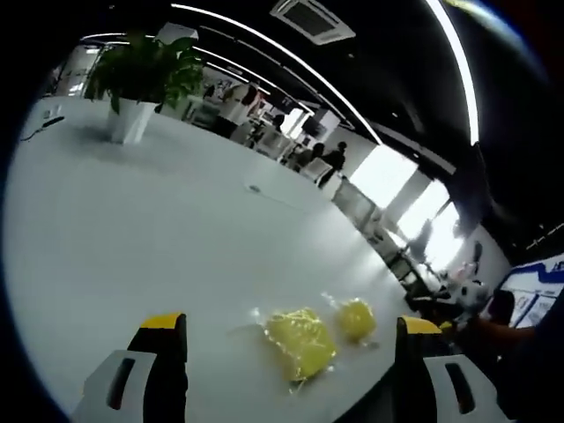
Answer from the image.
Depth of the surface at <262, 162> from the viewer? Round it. Relative to the camera, the surface at <262, 162> sits at a depth of 0.9 m.
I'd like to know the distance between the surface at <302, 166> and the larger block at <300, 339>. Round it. The Euclidean distance from the surface at <302, 166> to the larger block at <300, 339> measures 3.3 m.
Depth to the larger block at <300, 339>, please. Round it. The depth of the larger block at <300, 339> is 0.2 m.
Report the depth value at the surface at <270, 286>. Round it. In camera coordinates, the surface at <270, 286> has a depth of 0.3 m.
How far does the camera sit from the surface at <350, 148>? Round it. The distance from the camera to the surface at <350, 148> comes out to 5.8 m.
